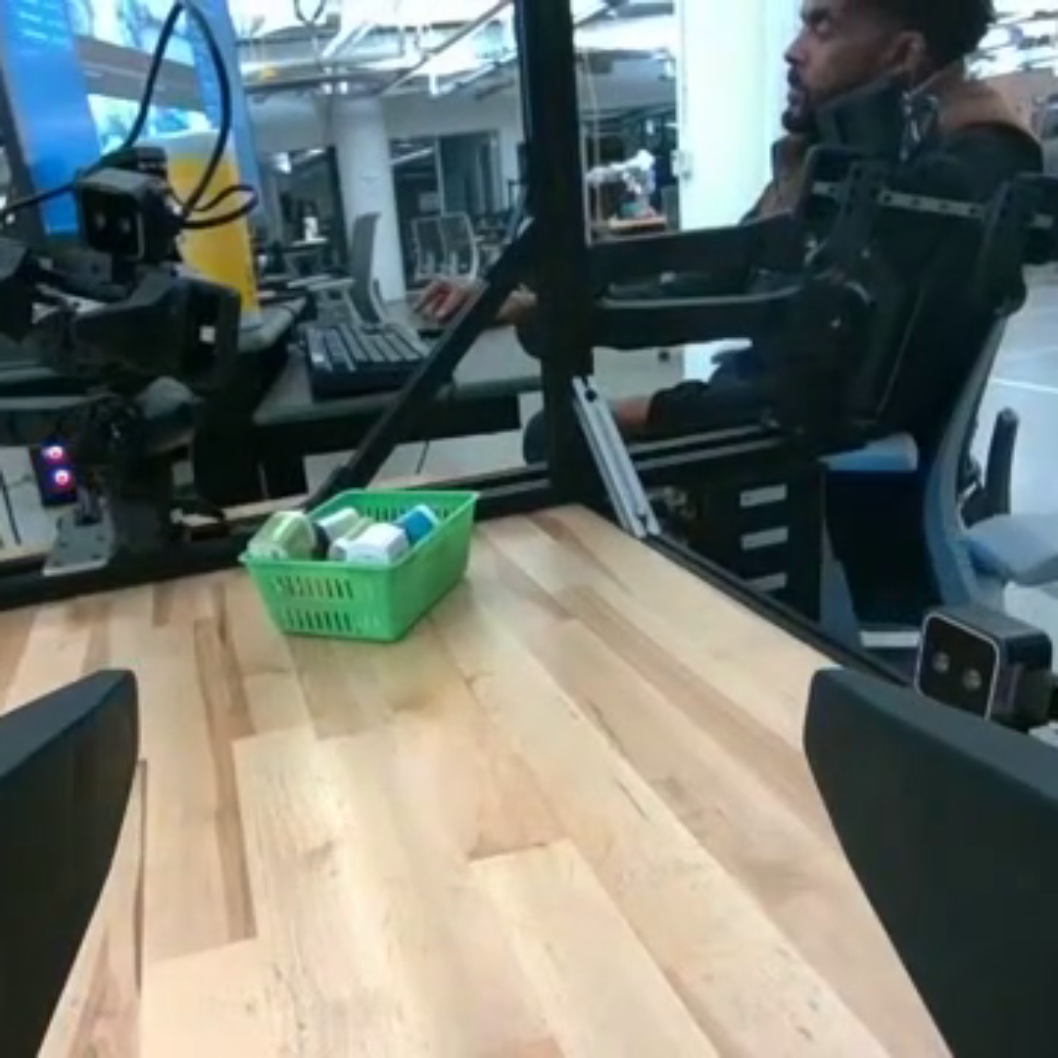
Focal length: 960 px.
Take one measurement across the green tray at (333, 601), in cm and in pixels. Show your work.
Physical size: about 15.1 cm
Opposite edges: (245, 565), (465, 565)
Size in the image = 465 - 245 = 220 px
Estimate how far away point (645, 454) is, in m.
0.851
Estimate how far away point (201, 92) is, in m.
1.290
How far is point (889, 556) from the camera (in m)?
1.210
